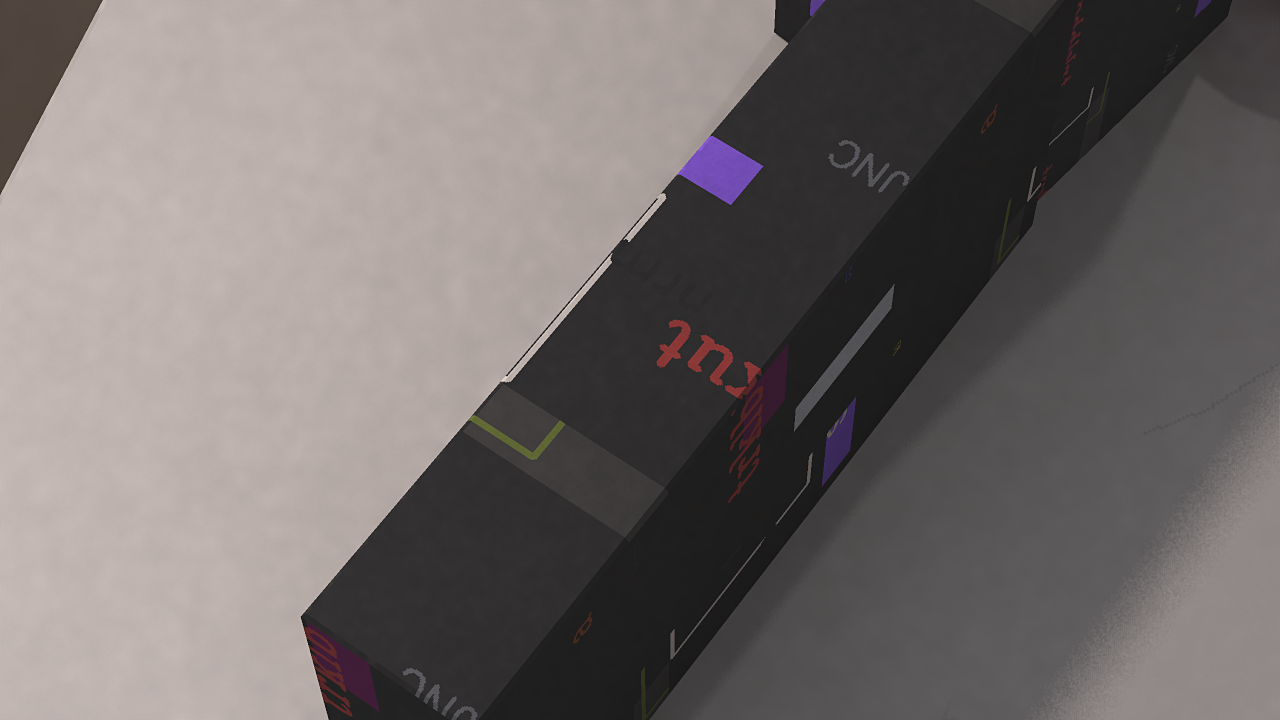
(1) Depth to the point at (x=357, y=602), please. Give it in m. Just the number.
Solution: 0.482
(2) What is the depth separation between the point at (x=524, y=475) and the point at (x=628, y=211), the farther of the two? Give it in m. Just the number.
Solution: 0.132
(3) What's the z-distance of the point at (x=722, y=476) from the camera? Give it in m. Just the number.
Solution: 0.517
(4) Checking: how far is the point at (x=202, y=601) from my camera right now? Give it in m. Just the number.
Solution: 0.582
(5) distance camera the point at (x=407, y=597)
Give it in m. Just the number.
Solution: 0.483
(6) depth of the point at (x=764, y=98)
Give it in m. Just the number.
Solution: 0.531
(7) What distance separates the point at (x=407, y=597) from the point at (x=628, y=211)? Give it in m. Just the number.
Solution: 0.164
(8) Say how far the point at (x=357, y=602) is from the point at (x=202, y=601). Give it in m. Just the number.
Solution: 0.108
